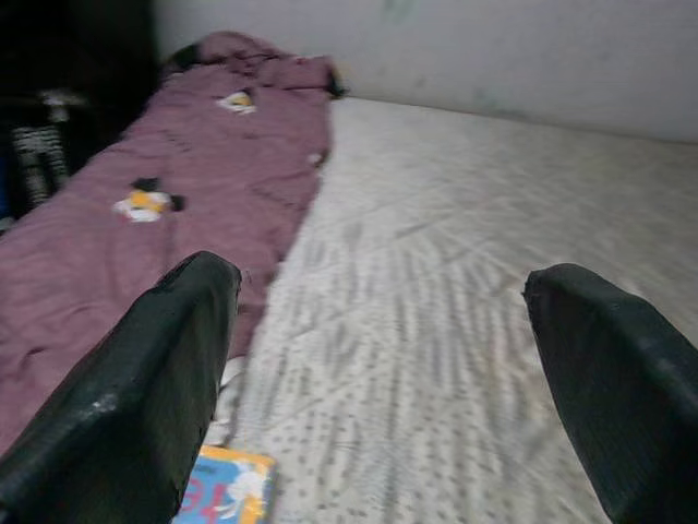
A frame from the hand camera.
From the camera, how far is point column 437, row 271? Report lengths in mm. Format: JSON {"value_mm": 712}
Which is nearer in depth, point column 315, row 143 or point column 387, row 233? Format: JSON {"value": "point column 387, row 233"}
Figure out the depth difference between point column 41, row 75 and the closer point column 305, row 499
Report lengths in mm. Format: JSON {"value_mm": 605}
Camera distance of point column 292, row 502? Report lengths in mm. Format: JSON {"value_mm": 414}
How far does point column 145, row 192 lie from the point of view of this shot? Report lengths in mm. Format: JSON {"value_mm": 775}
